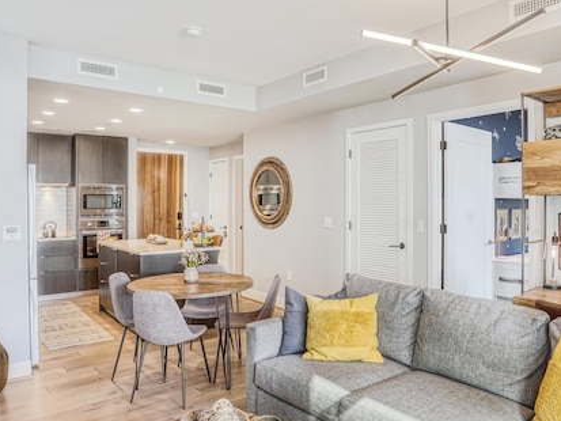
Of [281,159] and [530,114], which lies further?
[281,159]

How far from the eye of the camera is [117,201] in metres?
7.68

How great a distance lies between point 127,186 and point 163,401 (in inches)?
197

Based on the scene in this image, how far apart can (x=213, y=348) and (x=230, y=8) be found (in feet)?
10.0

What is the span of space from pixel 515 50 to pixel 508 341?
2134 millimetres

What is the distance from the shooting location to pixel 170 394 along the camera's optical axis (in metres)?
3.49

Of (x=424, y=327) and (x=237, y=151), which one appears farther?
(x=237, y=151)

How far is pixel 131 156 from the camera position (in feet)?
25.5

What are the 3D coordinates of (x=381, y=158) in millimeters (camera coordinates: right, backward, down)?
(1074, -4834, -553)

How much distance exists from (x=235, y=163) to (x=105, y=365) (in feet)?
15.1

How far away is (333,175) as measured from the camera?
5427mm

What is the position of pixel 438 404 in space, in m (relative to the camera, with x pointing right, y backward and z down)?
(0.73, -2.06, 0.90)

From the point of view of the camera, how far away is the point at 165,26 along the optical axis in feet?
12.2

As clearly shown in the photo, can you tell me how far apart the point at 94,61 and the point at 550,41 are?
12.6ft

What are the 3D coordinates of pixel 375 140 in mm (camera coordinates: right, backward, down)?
(1028, -4898, -749)

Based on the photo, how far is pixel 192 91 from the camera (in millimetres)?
5050

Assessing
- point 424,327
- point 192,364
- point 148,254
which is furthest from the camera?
point 148,254

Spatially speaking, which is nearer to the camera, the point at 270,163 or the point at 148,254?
the point at 148,254

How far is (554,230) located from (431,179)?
123cm

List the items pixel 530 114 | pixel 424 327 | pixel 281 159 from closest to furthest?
pixel 424 327, pixel 530 114, pixel 281 159

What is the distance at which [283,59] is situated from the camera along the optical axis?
442 centimetres

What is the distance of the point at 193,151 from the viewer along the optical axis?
880 cm

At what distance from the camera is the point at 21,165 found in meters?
3.96
